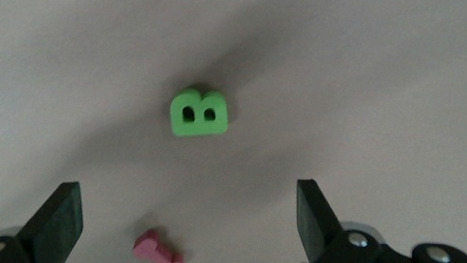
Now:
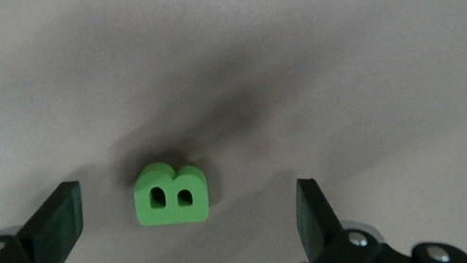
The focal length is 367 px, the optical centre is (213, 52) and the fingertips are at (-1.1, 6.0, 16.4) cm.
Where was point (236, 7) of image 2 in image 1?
out of view
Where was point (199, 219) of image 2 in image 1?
[221, 131]
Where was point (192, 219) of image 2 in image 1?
[215, 131]
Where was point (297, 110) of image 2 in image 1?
[302, 47]
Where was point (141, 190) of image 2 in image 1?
[175, 108]
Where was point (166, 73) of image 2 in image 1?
[192, 23]
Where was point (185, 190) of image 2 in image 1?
[210, 108]
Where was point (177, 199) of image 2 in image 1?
[203, 115]
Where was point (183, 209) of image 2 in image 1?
[208, 123]
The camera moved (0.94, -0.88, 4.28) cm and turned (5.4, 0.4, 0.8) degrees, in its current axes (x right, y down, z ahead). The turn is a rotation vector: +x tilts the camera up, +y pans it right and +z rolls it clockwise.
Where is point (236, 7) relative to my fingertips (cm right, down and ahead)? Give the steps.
In image 1: out of view, so can't triangulate
Estimated depth: about 15.3 cm
Right of the camera = (x - centre x) * depth / focal length = (236 - 213) * 15.3 / 367 = 1.0 cm
Down from the camera = (y - centre y) * depth / focal length = (7 - 52) * 15.3 / 367 = -1.9 cm
Offset = (right, down, depth) - fingertips = (1.0, -1.9, 15.3) - (-1.1, 6.0, 16.4) = (2.1, -7.9, -1.1) cm
Would closing now pinch that exact spot? no
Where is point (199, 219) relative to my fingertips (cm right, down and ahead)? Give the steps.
In image 1: (221, 131)
Lens distortion: small
Without the rotation = (221, 131) rotated by (-5.4, -0.4, -0.8) degrees = (220, 168)
Disparity in y = 168 - 219 = -51 px
Pixels from centre = 168 - 52 = 116 px
Depth = (focal length * move down - pixels from centre * move ahead) / disparity = (367 * (-0.88) - 116 * 4.28) / (-51) = (-322.96 - 496.48) / (-51) = -819.44 / (-51) = 16.1 cm
Right of the camera = (x - centre x) * depth / focal length = (199 - 213) * 16.1 / 367 = -0.6 cm
Down from the camera = (y - centre y) * depth / focal length = (219 - 52) * 16.1 / 367 = 7.3 cm
Offset = (right, down, depth) - fingertips = (-0.6, 7.3, 16.1) - (-1.1, 6.0, 16.4) = (0.5, 1.3, -0.3) cm
Would closing now pinch that exact spot? maybe
